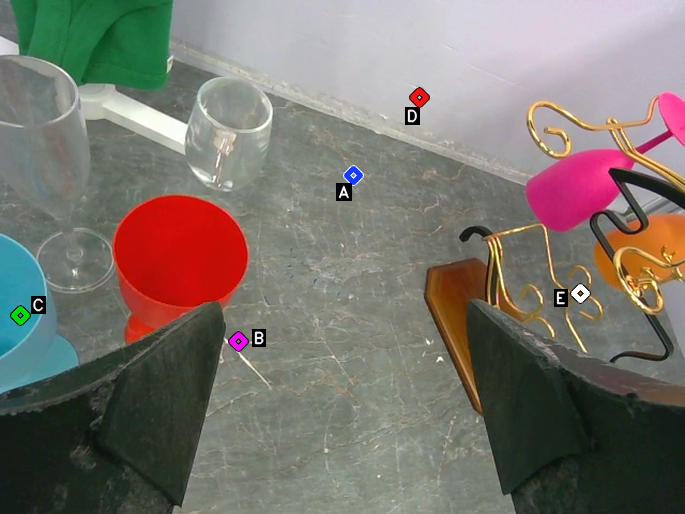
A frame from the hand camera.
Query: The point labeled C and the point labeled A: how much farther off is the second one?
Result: 29.7 centimeters
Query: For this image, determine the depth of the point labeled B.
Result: 41.8 centimeters
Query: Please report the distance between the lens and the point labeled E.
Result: 65.6 centimeters
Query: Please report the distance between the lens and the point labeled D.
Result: 60.1 centimeters
